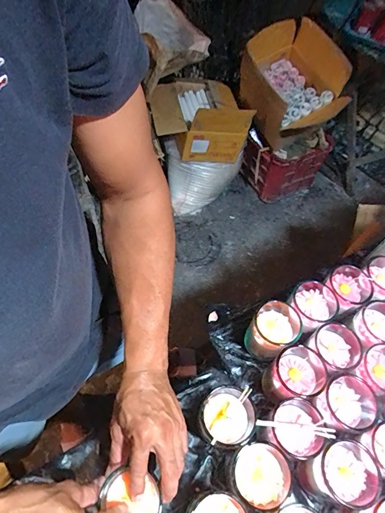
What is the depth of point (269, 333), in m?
0.519
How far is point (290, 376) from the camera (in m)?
0.485
